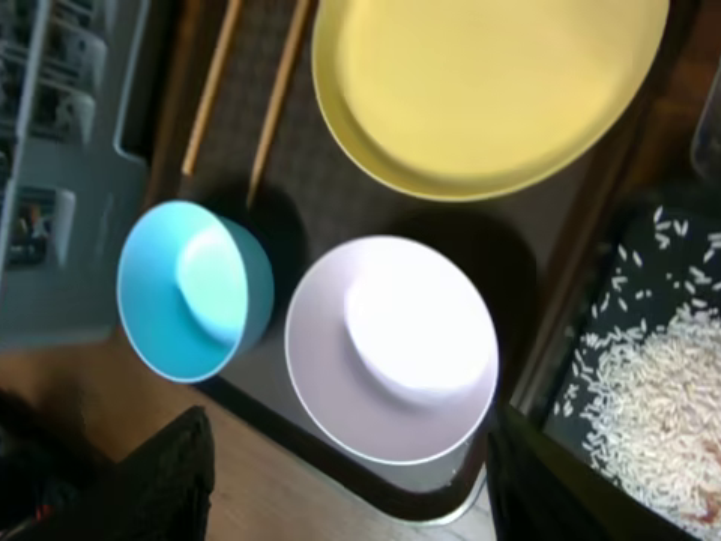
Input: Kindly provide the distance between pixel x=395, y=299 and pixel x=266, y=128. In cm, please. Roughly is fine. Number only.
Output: 15
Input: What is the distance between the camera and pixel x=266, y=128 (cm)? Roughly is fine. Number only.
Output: 34
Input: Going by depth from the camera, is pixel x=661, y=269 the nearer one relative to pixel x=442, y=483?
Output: Yes
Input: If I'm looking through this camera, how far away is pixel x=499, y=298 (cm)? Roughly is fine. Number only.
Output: 28
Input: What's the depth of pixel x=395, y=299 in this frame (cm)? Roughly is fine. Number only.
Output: 30
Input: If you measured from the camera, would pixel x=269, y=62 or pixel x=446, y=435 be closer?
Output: pixel x=446, y=435
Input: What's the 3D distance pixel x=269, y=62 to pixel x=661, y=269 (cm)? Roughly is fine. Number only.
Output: 27
